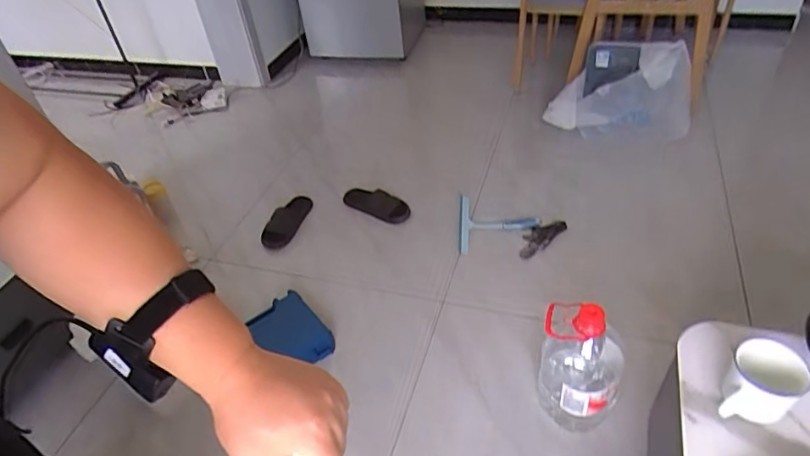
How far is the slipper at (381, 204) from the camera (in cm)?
179.4
